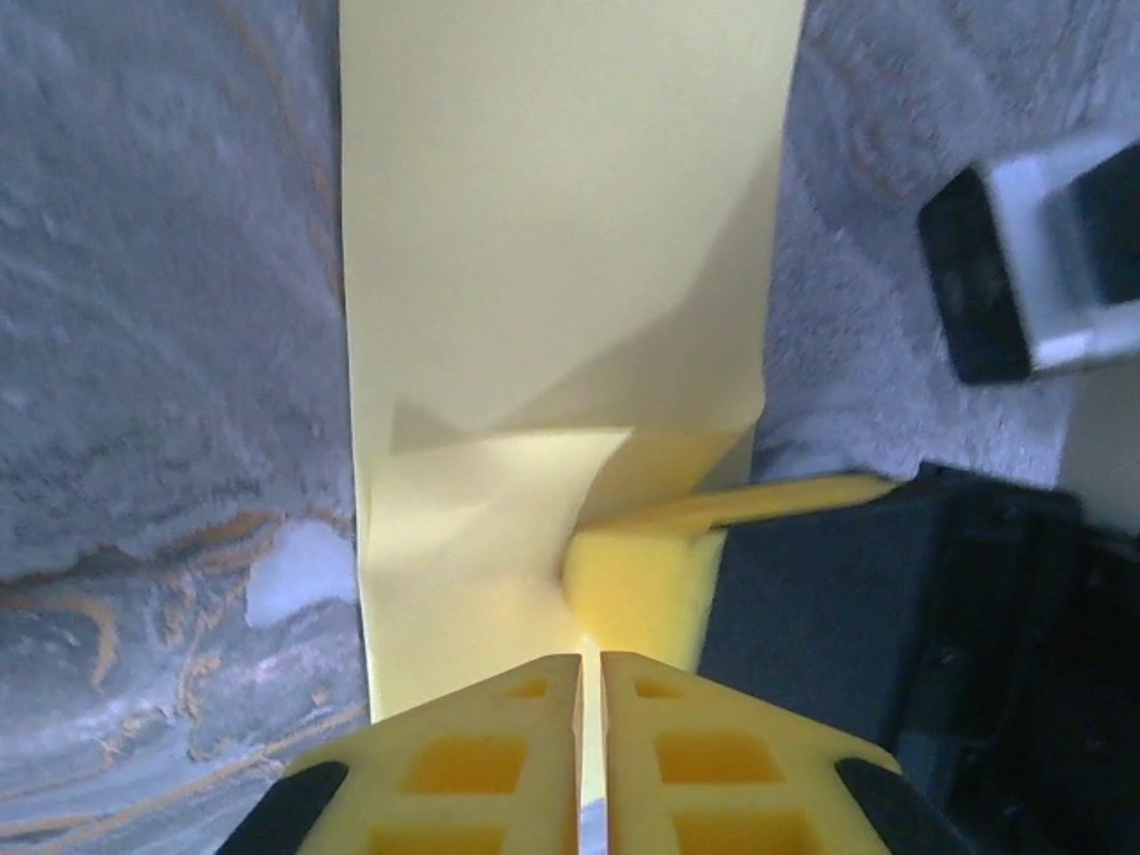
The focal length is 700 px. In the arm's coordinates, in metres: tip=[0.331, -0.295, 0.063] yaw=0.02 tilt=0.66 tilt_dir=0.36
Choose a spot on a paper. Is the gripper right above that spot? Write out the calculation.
Paper: at (554, 234)
Going straight down, the gripper lands at: (437, 567)
Offset right in the image: about 0.026 m
Offset up in the image: about 0.060 m
Image right, in the arm's axes = (cos(yaw), sin(yaw)) = (cos(0.02), sin(0.02)) = (1.000, 0.020)
Image up, in the arm's axes = (-sin(yaw), cos(yaw)) = (-0.020, 1.000)
Move = offset right * image right + offset up * image up = 0.026 * (1.000, 0.020) + 0.060 * (-0.020, 1.000) = (0.025, 0.061) m
Target = tip + move = (0.331, -0.295) + (0.025, 0.061) = (0.356, -0.234) m
Distance to move = sqrt(0.025^2 + 0.061^2) = 0.066 m
Lined up (within 0.02 m)? 0.066 >= 0.02, so no
